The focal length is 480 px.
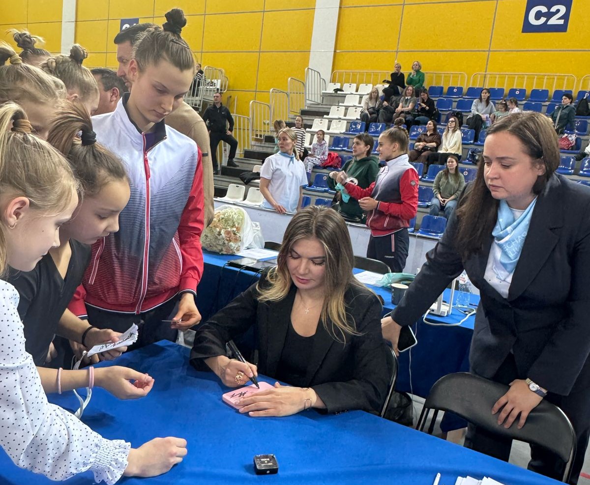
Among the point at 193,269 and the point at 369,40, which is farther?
the point at 369,40

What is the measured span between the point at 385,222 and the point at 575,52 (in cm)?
710

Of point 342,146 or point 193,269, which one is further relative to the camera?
point 342,146

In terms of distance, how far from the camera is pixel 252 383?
1.45 m

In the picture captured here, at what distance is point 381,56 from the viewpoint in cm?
1025

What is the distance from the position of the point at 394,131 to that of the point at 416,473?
113 inches

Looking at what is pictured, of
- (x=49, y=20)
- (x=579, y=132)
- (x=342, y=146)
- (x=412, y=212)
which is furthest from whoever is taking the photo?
(x=49, y=20)

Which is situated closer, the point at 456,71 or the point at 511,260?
the point at 511,260

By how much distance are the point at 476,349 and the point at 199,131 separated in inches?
56.2

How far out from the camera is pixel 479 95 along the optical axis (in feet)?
29.3

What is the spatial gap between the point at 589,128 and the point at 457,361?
685cm

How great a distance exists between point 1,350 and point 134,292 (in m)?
0.92

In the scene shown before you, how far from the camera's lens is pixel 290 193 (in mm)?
5242

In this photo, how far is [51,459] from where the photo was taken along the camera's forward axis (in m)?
0.81

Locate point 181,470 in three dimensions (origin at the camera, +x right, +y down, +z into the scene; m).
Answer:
(-0.24, 0.49, 1.04)

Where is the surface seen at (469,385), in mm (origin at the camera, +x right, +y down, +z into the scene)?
(562, 460, 1562)

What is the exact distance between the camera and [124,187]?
52.0 inches

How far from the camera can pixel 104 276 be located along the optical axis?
157 centimetres

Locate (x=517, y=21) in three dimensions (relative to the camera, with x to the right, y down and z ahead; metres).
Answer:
(4.03, -4.01, 8.78)

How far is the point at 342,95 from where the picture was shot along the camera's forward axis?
10422mm

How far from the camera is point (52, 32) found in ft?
48.0

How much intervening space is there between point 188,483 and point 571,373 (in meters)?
1.18

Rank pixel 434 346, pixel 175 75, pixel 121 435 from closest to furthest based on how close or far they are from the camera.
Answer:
pixel 121 435, pixel 175 75, pixel 434 346
